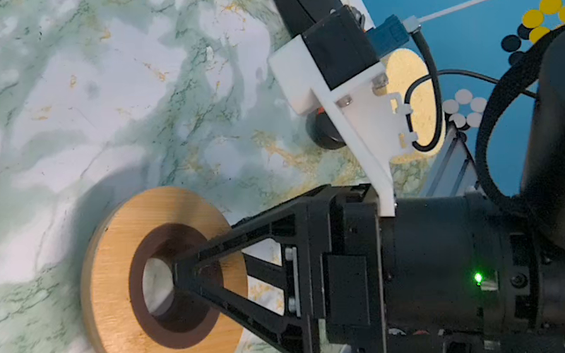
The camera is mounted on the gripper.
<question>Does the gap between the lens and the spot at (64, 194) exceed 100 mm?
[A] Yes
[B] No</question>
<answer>A</answer>
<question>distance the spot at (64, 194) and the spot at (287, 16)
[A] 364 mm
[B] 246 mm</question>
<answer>B</answer>
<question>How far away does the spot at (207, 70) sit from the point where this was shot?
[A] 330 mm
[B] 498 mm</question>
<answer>A</answer>
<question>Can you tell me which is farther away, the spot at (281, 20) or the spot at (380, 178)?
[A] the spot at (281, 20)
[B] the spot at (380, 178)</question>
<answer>A</answer>
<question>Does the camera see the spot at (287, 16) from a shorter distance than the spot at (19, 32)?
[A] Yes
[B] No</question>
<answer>B</answer>
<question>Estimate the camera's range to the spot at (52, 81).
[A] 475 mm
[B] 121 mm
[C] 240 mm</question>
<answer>C</answer>
